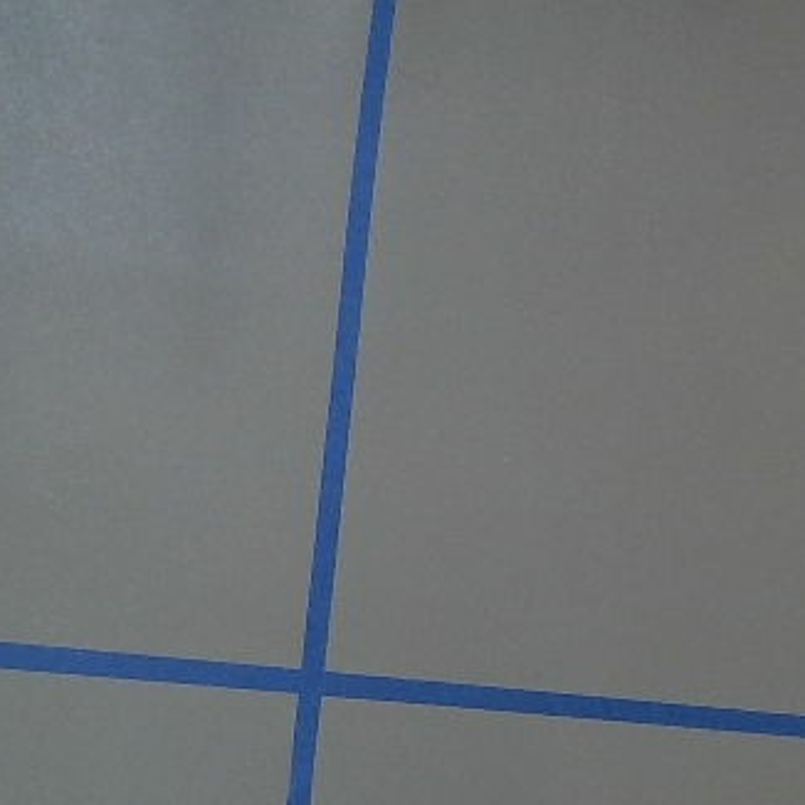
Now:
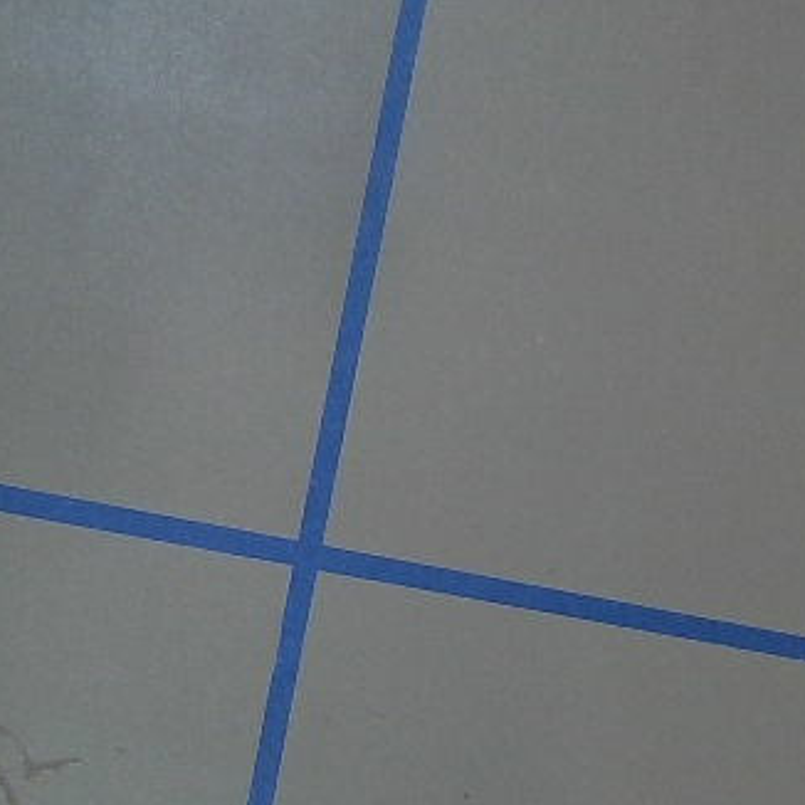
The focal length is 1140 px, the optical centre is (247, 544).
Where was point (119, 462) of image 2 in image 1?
[125, 611]
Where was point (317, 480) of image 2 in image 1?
[314, 609]
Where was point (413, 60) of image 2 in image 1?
[369, 207]
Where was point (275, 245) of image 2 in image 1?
[256, 391]
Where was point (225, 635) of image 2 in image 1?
[240, 767]
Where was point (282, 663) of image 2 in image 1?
[296, 788]
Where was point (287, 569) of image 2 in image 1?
[292, 697]
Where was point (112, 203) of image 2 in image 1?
[99, 364]
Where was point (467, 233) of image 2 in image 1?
[433, 363]
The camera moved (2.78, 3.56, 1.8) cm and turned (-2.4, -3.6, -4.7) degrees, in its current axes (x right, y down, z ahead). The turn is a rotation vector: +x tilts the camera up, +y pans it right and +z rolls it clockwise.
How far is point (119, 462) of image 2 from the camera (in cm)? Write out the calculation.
Same point in image 1: (125, 611)
Lens distortion: small
With the camera's turn undone = (125, 611) rotated by (2.4, 3.6, 4.7) degrees = (194, 556)
Parallax in y = 556 - 462 = 94 px
Pixels from centre = 556 - 544 = 12 px
Depth = (focal length · move down - pixels from centre · move ahead) / parallax = (1140 · 3.56 - 12 · 1.8) / 94 = (4058.4 - 21.6) / 94 = 4036.8 / 94 = 42.9 cm
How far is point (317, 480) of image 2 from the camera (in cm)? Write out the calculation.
Same point in image 1: (314, 609)
Lens distortion: small
With the camera's turn undone = (314, 609) rotated by (2.4, 3.6, 4.7) degrees = (382, 570)
Parallax in y = 570 - 480 = 90 px
Pixels from centre = 570 - 544 = 26 px
Depth = (focal length · move down - pixels from centre · move ahead) / parallax = (1140 · 3.56 - 26 · 1.8) / 90 = (4058.4 - 46.8) / 90 = 4011.6 / 90 = 44.6 cm
